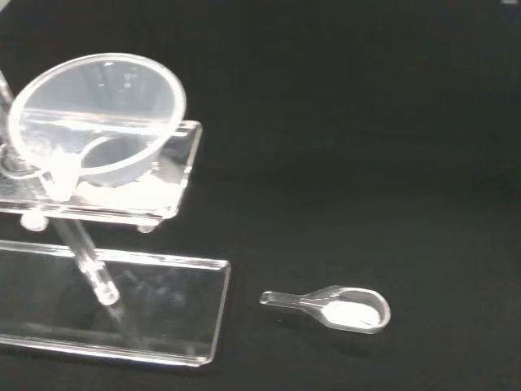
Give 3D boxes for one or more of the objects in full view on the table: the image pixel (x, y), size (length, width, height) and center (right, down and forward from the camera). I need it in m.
1. clear scoop: [362, 310], [0.107, 0.031, 0.019], [0.053, 0.094, 0.417] m

